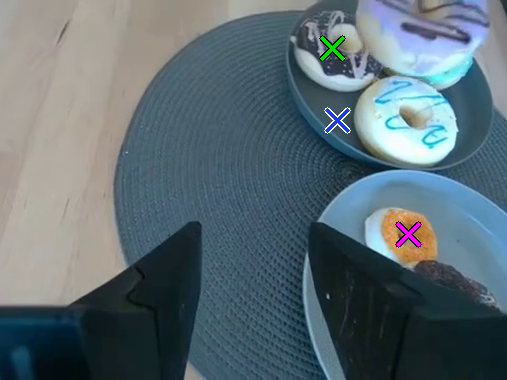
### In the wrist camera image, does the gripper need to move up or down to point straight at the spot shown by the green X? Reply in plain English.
Move up in the image.

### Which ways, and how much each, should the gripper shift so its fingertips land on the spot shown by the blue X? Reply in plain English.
The fingertips need to go 0.089m to the right, 0.008m up and 0.198m forward.

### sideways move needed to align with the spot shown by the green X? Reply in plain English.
0.083m to the right.

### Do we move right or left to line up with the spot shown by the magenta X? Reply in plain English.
Right, I think.

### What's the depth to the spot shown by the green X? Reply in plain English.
Looks like 0.289m.

